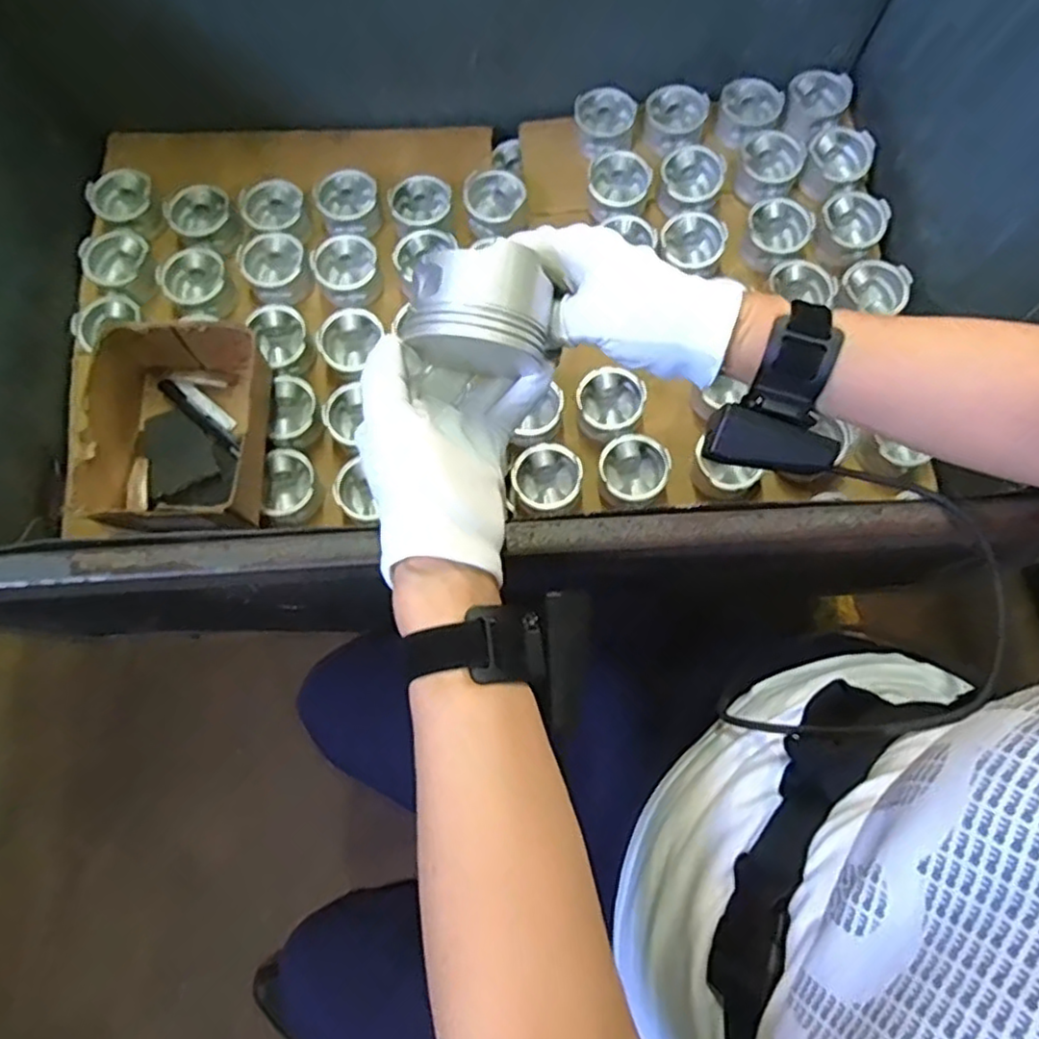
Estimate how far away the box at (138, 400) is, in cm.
74.4
